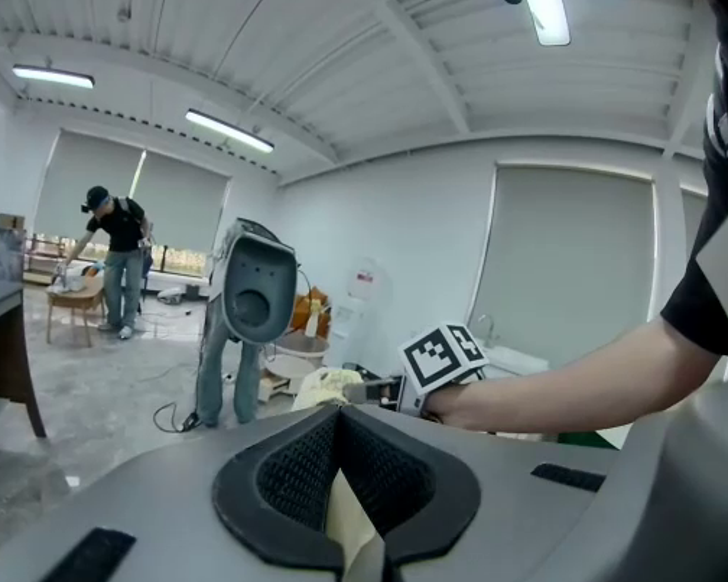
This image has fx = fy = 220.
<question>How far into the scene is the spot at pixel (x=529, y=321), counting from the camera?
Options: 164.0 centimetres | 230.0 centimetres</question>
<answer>164.0 centimetres</answer>
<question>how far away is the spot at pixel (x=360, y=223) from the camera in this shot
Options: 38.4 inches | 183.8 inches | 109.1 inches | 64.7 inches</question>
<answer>109.1 inches</answer>
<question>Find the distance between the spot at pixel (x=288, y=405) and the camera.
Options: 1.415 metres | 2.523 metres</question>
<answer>1.415 metres</answer>
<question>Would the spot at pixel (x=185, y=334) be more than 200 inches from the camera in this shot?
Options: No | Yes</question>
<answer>No</answer>
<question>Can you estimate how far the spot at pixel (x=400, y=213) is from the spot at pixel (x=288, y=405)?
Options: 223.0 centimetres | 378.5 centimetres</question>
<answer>223.0 centimetres</answer>
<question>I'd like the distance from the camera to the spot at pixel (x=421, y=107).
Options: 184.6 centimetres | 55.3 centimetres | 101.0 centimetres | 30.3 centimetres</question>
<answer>184.6 centimetres</answer>
